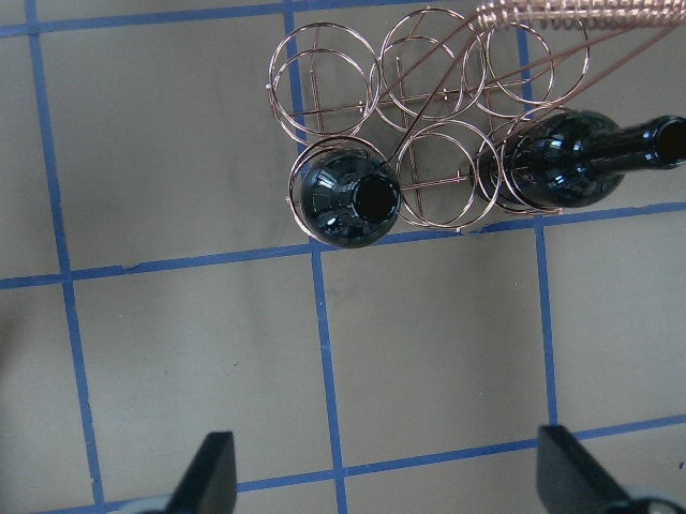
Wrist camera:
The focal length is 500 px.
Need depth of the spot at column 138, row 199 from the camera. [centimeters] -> 48.6
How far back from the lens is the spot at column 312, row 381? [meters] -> 0.514
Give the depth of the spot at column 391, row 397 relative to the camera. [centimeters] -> 52.3
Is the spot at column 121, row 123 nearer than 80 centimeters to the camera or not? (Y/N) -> Y.
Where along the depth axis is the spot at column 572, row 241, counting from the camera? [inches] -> 20.9
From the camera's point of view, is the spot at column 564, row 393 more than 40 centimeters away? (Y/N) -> Y.
